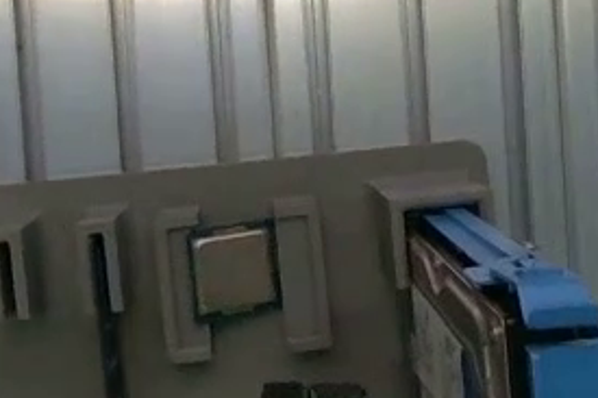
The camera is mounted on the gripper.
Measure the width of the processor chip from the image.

31 mm

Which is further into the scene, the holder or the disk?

the holder

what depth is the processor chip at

339 mm

